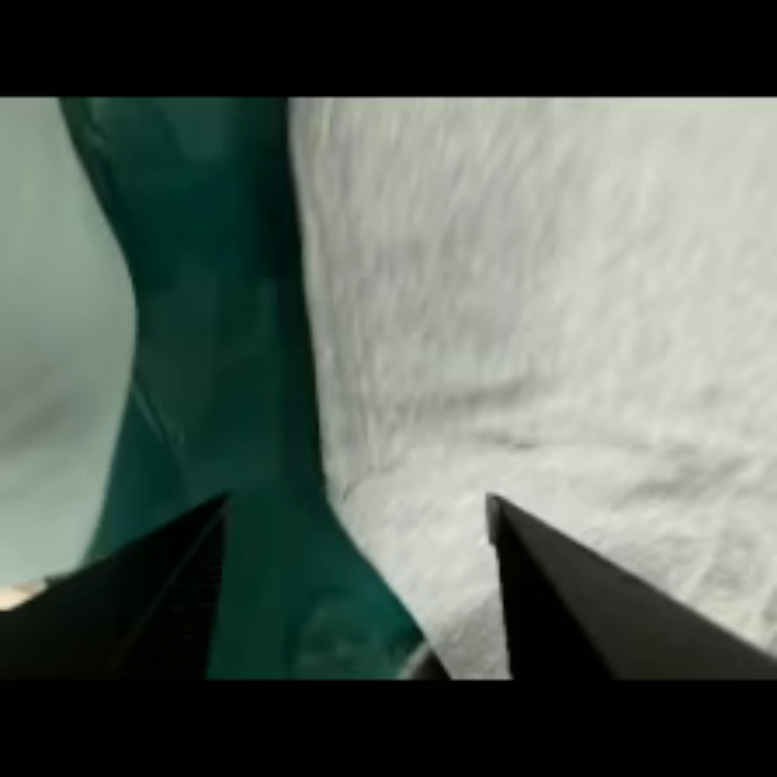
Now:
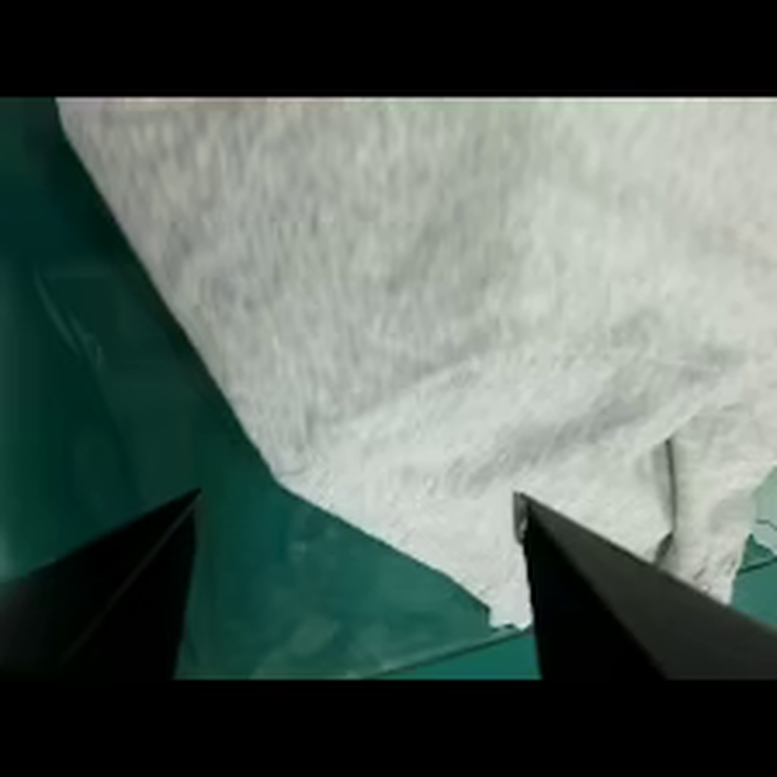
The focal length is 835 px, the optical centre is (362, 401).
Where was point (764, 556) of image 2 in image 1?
out of view
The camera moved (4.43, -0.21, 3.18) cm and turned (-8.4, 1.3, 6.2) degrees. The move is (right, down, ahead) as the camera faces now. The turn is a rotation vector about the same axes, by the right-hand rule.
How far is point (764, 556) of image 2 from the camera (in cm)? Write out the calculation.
Match in image 1: out of view, so can't triangulate
Depth ≈ 40.3 cm
